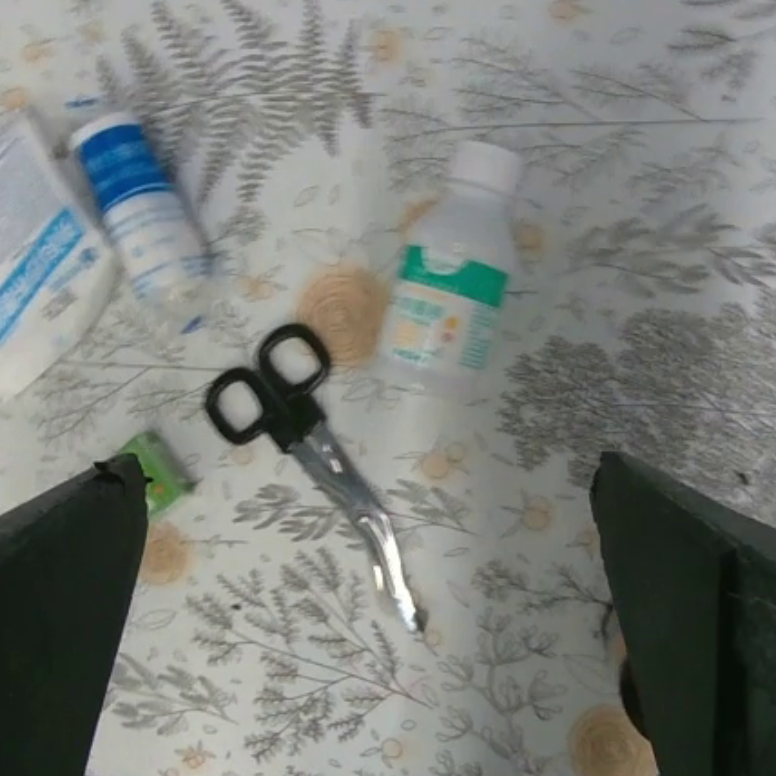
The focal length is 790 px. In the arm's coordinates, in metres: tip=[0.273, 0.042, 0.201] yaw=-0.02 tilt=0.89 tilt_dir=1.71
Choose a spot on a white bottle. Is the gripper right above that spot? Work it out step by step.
White bottle: at (446, 281)
Where the gripper would land: (462, 414)
Error right in the picture ≈ -0.002 m
Error up in the picture ≈ 0.053 m
Picture right, in the arm's axes = (cos(yaw), sin(yaw)) = (cos(-0.02), sin(-0.02)) = (1.000, -0.020)
Picture up, in the arm's axes = (-sin(yaw), cos(yaw)) = (0.020, 1.000)
Move = error right × picture right + error up × picture up = -0.002 × (1.000, -0.020) + 0.053 × (0.020, 1.000) = (-0.001, 0.053) m
Target = tip + move = (0.273, 0.042) + (-0.001, 0.053) = (0.272, 0.095) m
Length of the move = √((-0.001)² + 0.053²) = 0.053 m
Lined up (within 0.02 m)? 0.053 ≥ 0.02, so no
